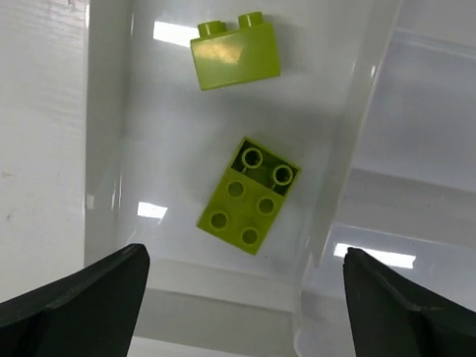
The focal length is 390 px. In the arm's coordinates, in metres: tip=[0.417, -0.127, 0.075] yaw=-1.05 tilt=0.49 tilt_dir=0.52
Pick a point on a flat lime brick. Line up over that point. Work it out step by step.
Flat lime brick: pixel (249, 195)
Where the gripper would land: (244, 215)
Offset right in the image ≈ 0.002 m
Offset up in the image ≈ 0.009 m
Image right, in the arm's axes = (cos(yaw), sin(yaw)) = (cos(-1.05), sin(-1.05)) = (0.498, -0.867)
Image up, in the arm's axes = (-sin(yaw), cos(yaw)) = (0.867, 0.498)
Move = offset right × image right + offset up × image up = 0.002 × (0.498, -0.867) + 0.009 × (0.867, 0.498) = (0.009, 0.003) m
Target = tip + move = (0.417, -0.127) + (0.009, 0.003) = (0.426, -0.124) m
Distance to move = √(0.009² + 0.003²) = 0.009 m
Lined up before the move (within 0.02 m)? 0.009 < 0.02, so yes
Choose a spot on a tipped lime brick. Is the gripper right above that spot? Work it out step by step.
Tipped lime brick: pixel (235, 54)
Where the gripper would land: (244, 215)
Offset right in the image ≈ -0.002 m
Offset up in the image ≈ 0.071 m
Image right, in the arm's axes = (cos(yaw), sin(yaw)) = (cos(-1.05), sin(-1.05)) = (0.498, -0.867)
Image up, in the arm's axes = (-sin(yaw), cos(yaw)) = (0.867, 0.498)
Move = offset right × image right + offset up × image up = -0.002 × (0.498, -0.867) + 0.071 × (0.867, 0.498) = (0.061, 0.037) m
Target = tip + move = (0.417, -0.127) + (0.061, 0.037) = (0.478, -0.090) m
Distance to move = √(0.061² + 0.037²) = 0.071 m
Lined up (within 0.02 m)? 0.071 ≥ 0.02, so no
